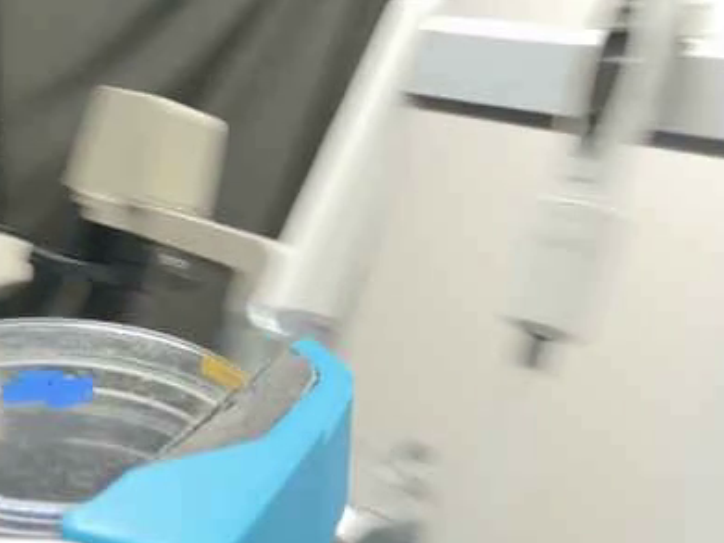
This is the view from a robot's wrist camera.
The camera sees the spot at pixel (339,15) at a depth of 119.1 cm.
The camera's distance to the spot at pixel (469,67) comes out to 40.5 cm.
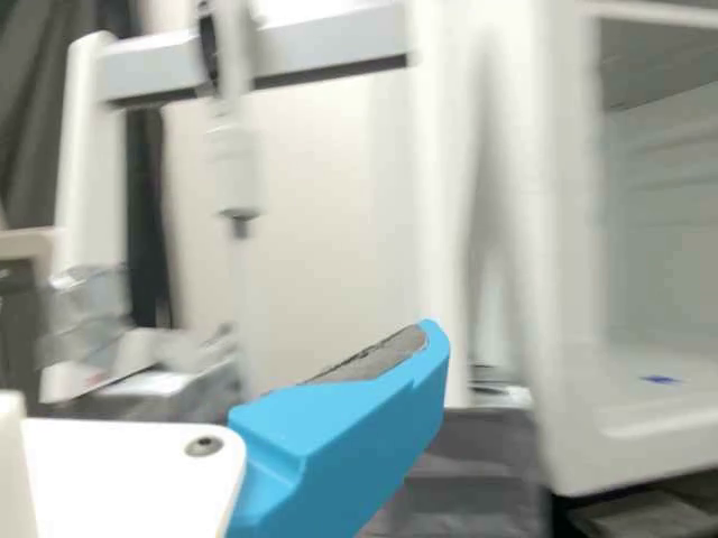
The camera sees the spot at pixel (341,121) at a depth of 106.1 cm.
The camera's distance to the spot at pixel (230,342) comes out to 43.6 cm.
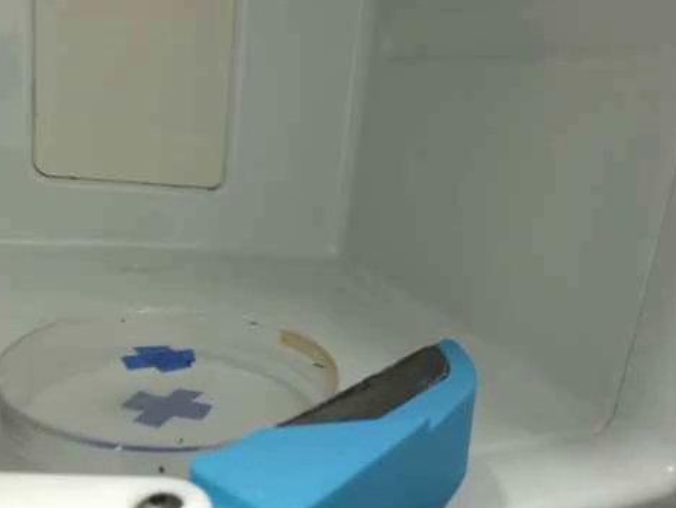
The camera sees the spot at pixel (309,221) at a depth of 41.3 cm.
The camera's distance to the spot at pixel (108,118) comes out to 35.9 cm.
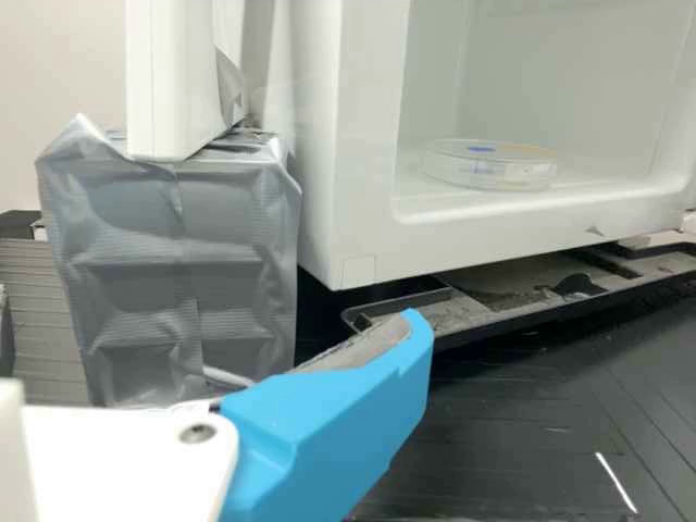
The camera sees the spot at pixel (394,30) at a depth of 21.0 cm.
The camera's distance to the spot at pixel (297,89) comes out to 24.4 cm.
